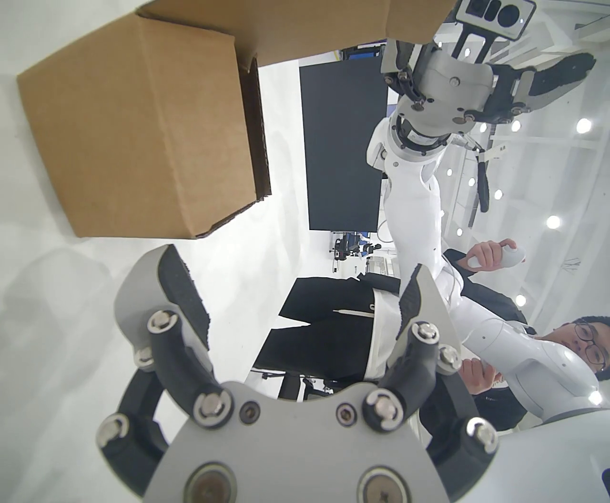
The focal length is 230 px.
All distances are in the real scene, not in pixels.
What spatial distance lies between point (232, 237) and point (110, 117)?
196 millimetres

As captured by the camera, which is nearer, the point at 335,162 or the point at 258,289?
the point at 258,289

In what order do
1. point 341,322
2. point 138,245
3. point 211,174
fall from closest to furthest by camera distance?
point 211,174 → point 138,245 → point 341,322

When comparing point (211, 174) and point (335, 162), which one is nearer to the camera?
point (211, 174)

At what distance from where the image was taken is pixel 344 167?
3.432 feet

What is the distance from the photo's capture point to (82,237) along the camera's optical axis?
120 millimetres

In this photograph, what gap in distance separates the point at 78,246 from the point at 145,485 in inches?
5.05

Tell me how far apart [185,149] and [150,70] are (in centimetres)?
2.8

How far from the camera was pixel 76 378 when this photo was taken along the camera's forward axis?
122 mm

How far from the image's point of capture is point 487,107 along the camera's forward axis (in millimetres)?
173

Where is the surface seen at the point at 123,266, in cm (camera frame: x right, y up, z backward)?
(-11.8, -0.8, -14.9)

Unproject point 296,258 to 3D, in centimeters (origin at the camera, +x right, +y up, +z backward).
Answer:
(-0.2, -0.9, -54.2)

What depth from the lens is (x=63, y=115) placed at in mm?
88

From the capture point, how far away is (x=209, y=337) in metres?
0.24

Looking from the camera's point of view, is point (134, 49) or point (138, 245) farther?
point (138, 245)

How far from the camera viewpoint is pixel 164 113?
3.22 inches

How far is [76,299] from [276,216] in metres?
0.31

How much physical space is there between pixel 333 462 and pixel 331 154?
1117 millimetres

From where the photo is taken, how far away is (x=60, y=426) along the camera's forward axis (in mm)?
111

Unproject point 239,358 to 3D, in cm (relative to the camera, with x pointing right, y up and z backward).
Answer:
(-7.8, -14.0, -30.3)

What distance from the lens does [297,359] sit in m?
0.77

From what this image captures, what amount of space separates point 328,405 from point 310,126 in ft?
3.71

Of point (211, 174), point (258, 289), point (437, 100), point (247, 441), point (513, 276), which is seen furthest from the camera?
point (513, 276)
